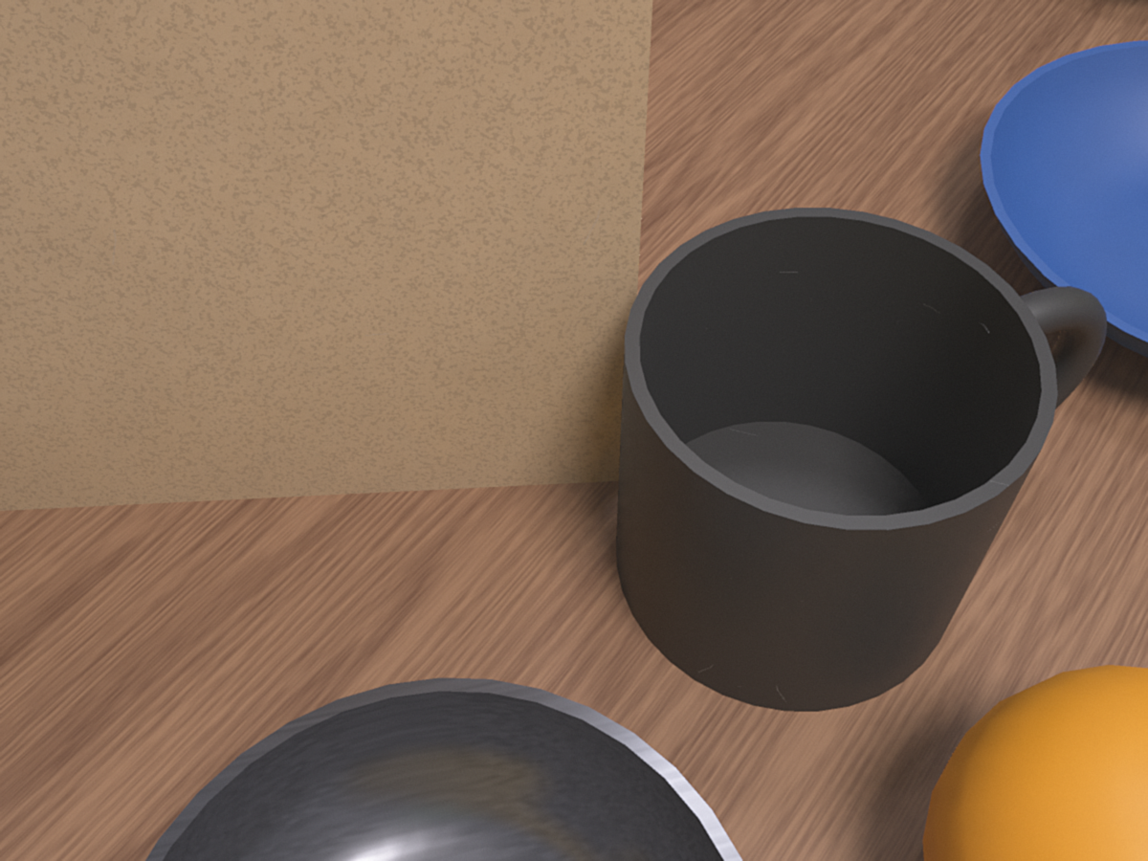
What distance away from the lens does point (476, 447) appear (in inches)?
11.46

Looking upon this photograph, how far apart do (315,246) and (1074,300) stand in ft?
0.54

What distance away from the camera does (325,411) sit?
277 millimetres

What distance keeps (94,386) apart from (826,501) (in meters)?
0.18

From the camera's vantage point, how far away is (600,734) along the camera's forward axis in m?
0.23

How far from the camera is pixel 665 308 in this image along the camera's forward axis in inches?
9.96

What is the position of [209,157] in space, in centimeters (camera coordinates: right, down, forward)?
(-6.8, -5.1, 21.5)

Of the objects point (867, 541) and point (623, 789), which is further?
point (623, 789)

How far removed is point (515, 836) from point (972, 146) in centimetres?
27.8

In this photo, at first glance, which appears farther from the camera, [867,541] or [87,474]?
[87,474]

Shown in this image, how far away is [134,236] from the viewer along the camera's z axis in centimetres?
23.0

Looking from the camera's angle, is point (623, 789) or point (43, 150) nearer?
point (43, 150)

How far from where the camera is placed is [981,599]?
0.931 ft

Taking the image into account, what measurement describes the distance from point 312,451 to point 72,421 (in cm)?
5.7

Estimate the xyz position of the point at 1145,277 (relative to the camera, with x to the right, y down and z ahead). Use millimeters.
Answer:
(172, -46, 346)

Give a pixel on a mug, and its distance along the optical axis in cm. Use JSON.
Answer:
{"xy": [832, 421], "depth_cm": 30.8}

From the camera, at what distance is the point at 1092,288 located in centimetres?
34.3

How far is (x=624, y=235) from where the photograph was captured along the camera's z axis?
23.7cm
